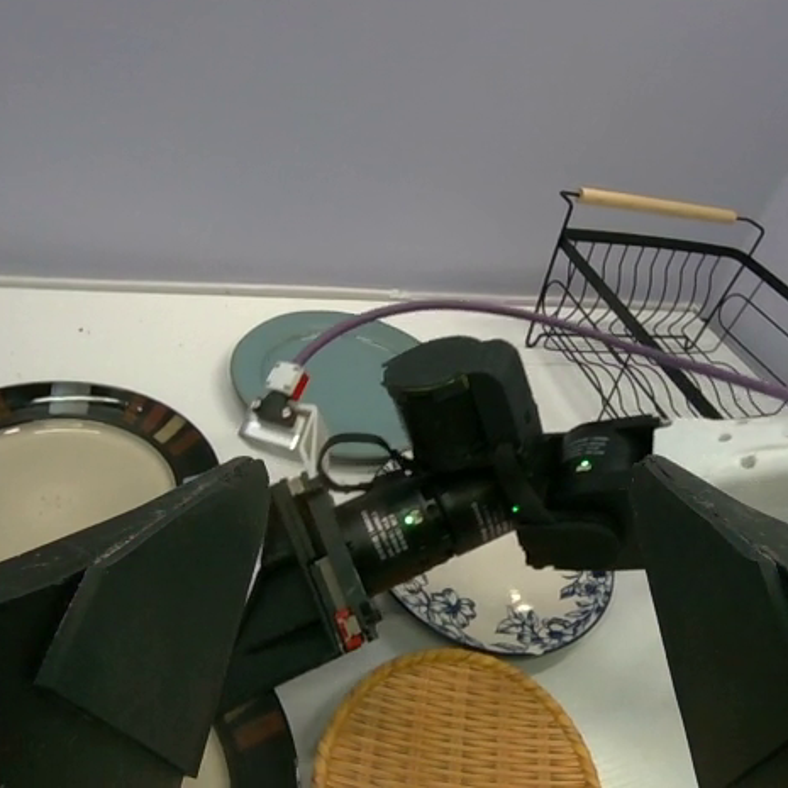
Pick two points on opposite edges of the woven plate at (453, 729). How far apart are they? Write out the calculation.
Real size ≈ 15.6 cm
Edge pixels: (332, 717), (570, 717)
Size in pixels = 570 − 332 = 238 px
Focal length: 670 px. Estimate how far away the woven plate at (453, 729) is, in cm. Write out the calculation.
Depth = focal length × real size / size in pixels = 670 × 15.6 / 238 = 43.9 cm
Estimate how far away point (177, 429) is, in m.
0.528
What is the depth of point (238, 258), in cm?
74.3
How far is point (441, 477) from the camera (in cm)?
36.9
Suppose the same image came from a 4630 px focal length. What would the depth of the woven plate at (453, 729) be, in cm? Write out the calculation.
Depth = focal length × real size / size in pixels = 4630 × 15.6 / 238 = 303.5 cm
